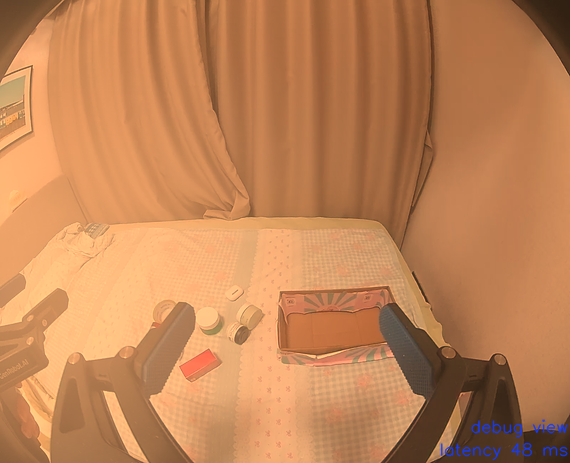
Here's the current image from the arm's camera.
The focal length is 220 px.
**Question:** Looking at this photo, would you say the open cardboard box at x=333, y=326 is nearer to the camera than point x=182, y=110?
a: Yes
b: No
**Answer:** a

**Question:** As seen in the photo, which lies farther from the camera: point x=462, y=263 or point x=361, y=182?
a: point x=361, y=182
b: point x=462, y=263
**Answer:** a

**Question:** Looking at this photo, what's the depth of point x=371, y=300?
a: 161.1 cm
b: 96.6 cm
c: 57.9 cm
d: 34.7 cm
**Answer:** c

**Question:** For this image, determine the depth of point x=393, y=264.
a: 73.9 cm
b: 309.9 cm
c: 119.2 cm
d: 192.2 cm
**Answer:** a

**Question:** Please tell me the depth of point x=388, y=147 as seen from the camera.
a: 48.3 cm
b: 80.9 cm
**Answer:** b

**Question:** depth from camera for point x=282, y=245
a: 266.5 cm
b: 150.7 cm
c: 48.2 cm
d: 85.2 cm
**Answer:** d

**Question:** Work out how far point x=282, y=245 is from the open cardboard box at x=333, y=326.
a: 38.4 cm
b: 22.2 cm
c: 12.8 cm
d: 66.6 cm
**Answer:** a

